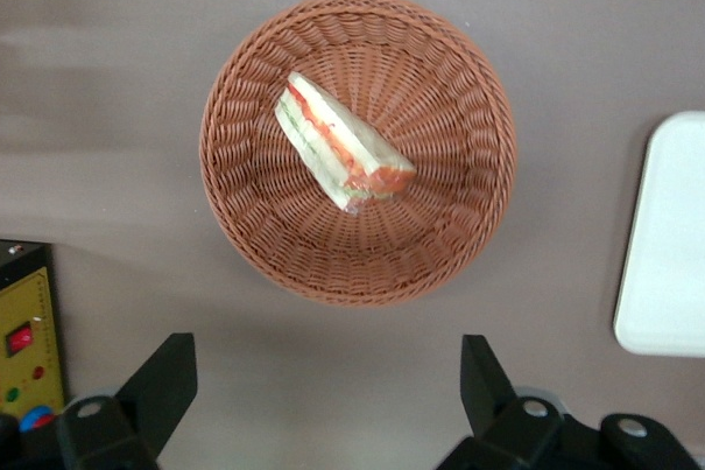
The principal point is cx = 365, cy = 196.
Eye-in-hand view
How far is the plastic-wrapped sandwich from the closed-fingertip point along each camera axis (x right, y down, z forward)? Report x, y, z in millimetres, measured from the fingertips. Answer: (5, -75, 184)
